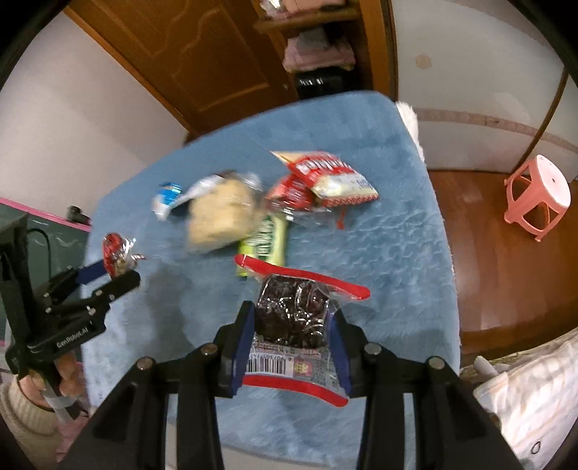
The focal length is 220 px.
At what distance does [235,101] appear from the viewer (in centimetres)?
116.4

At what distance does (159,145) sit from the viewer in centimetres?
113.1

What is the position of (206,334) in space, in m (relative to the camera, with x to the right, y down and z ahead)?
(-0.085, 0.087, 0.204)

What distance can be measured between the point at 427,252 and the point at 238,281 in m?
0.173

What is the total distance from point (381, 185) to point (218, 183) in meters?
0.166

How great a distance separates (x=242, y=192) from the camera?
19.6cm

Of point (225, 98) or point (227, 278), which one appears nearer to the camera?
point (227, 278)

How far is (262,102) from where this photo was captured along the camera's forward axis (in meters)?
1.185

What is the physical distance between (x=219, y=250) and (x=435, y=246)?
208 mm

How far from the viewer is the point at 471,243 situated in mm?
688

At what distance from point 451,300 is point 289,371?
0.139 m

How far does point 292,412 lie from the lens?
0.513 feet

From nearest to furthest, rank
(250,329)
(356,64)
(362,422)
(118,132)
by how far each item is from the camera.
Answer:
(250,329) → (362,422) → (356,64) → (118,132)

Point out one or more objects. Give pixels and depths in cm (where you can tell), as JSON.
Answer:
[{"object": "barcode", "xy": [267, 364], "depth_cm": 12.2}, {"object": "pink plastic stool", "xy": [538, 195]}, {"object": "green-and-yellow stick packet", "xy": [267, 239], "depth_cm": 19.3}]

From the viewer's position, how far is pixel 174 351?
213 millimetres

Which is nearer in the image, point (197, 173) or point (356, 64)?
point (197, 173)

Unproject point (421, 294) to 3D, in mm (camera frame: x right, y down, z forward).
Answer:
(105, 36, 152)

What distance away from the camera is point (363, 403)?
14.1 centimetres
